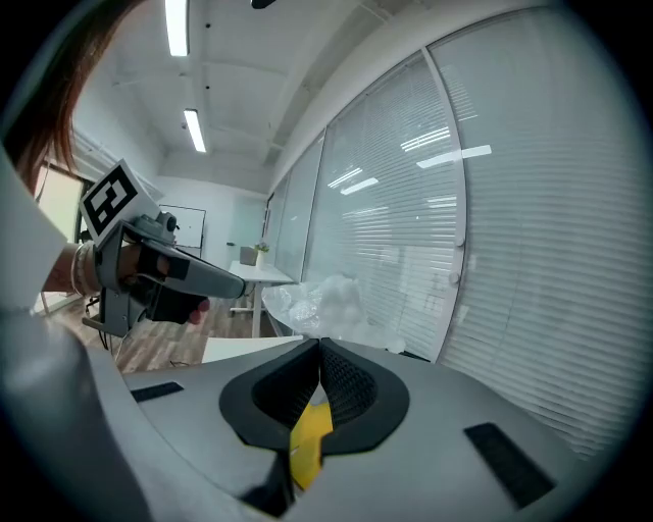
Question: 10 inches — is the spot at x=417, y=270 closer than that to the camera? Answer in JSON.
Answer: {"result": false}

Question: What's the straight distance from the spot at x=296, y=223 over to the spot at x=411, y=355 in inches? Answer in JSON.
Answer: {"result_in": 59.7}

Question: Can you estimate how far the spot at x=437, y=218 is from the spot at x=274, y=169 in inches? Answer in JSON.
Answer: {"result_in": 162.5}

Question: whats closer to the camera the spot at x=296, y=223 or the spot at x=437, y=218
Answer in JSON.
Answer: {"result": "spot at x=437, y=218"}

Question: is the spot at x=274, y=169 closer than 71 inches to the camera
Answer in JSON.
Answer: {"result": false}

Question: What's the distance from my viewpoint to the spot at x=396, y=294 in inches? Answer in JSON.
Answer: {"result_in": 21.5}

